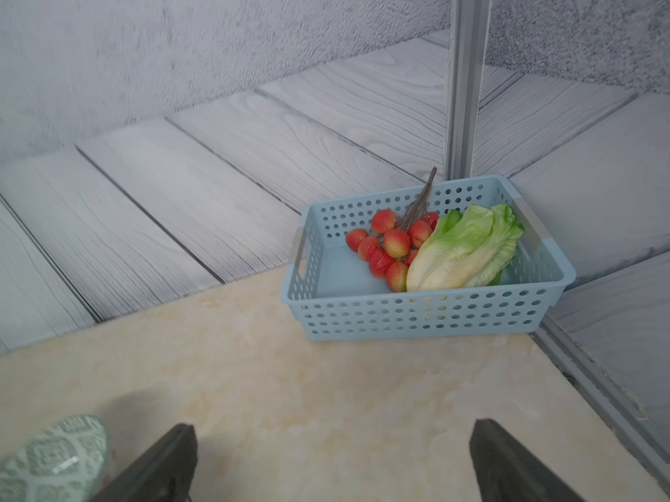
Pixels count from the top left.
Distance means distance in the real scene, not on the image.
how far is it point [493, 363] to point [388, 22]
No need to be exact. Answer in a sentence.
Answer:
The segment joining point [493, 363] and point [388, 22] has a length of 40 centimetres.
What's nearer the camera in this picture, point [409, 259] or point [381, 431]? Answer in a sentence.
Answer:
Between point [409, 259] and point [381, 431], the one that comes first in depth is point [381, 431].
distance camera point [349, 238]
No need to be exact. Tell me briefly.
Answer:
Point [349, 238] has a depth from the camera of 44 centimetres.
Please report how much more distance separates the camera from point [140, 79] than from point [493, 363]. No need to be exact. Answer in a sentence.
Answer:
Measured from the camera, point [140, 79] sits behind point [493, 363] by 8 centimetres.
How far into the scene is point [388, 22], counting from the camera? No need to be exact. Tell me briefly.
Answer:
Measured from the camera, point [388, 22] is 37 centimetres away.
